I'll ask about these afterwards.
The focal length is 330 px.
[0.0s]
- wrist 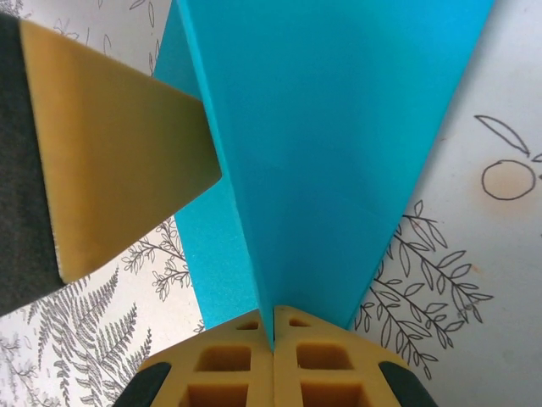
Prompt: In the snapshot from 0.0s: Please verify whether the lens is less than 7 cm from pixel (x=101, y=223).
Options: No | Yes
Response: Yes

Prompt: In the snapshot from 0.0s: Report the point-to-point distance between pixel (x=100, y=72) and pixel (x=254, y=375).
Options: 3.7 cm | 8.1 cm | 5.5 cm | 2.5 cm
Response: 5.5 cm

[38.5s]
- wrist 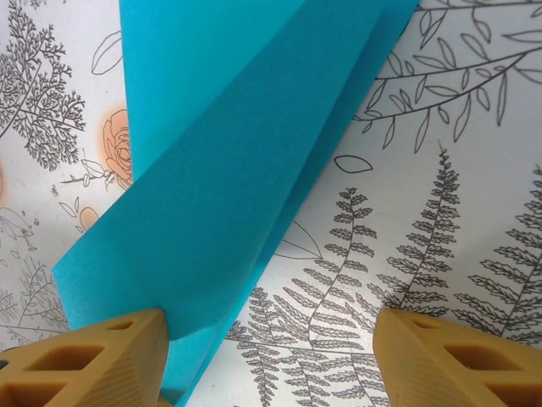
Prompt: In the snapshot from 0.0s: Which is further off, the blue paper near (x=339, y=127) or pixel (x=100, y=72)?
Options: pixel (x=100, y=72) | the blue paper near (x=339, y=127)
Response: the blue paper near (x=339, y=127)

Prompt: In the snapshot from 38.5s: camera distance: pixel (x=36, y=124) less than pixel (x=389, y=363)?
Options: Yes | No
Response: No

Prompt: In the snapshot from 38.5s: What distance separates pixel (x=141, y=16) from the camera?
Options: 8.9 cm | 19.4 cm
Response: 8.9 cm

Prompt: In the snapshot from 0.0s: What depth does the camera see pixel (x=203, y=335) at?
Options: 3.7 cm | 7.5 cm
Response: 7.5 cm

